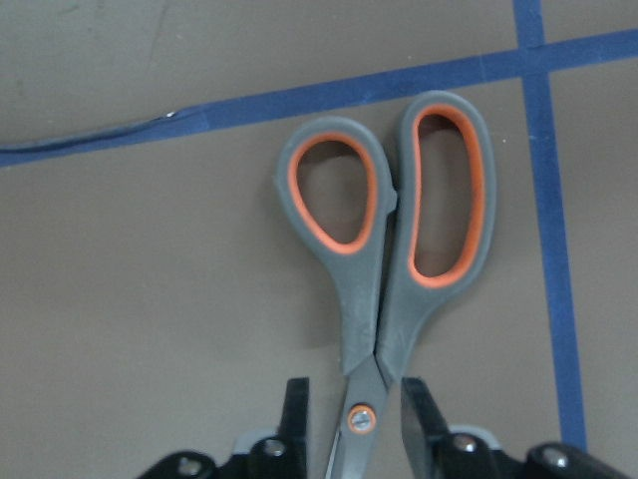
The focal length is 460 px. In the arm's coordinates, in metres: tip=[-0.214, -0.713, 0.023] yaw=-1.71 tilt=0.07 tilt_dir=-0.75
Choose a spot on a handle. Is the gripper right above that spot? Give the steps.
Handle: at (415, 293)
Going straight down, the gripper lands at: (350, 389)
Error right in the picture ≈ 0.023 m
Error up in the picture ≈ 0.039 m
Picture right, in the arm's axes = (cos(yaw), sin(yaw)) = (cos(-1.71), sin(-1.71)) = (-0.139, -0.990)
Picture up, in the arm's axes = (-sin(yaw), cos(yaw)) = (0.990, -0.139)
Move = error right · picture right + error up · picture up = 0.023 · (-0.139, -0.990) + 0.039 · (0.990, -0.139) = (0.035, -0.028) m
Goal = tip + move = (-0.214, -0.713) + (0.035, -0.028) = (-0.179, -0.741) m
Length of the move = √(0.035² + (-0.028)²) = 0.045 m
Lined up (within 0.02 m)? 0.045 ≥ 0.02, so no
